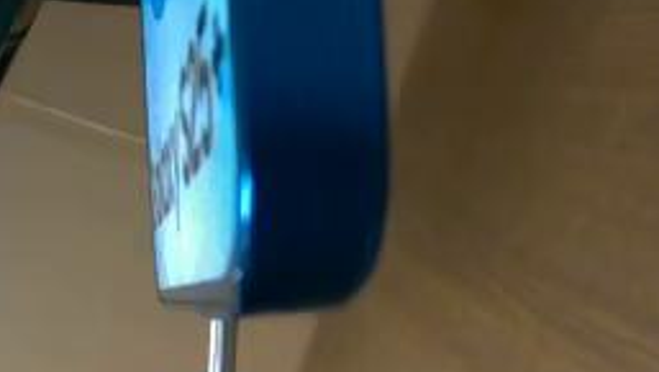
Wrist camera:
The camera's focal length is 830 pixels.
Along the camera's viewing axis, the point at [588, 301] is 49.0 centimetres out.
The camera sees the point at [334, 339] at a depth of 83.6 centimetres.
The point at [570, 288] appears at a camera distance of 50.9 centimetres.
The camera is separated from the point at [552, 1] by 64.7 centimetres.
The distance from the camera to the point at [260, 355] comes out to 89.2 centimetres.
When the point at [85, 296] and the point at [498, 142] are compared by camera distance, the farther is the point at [85, 296].
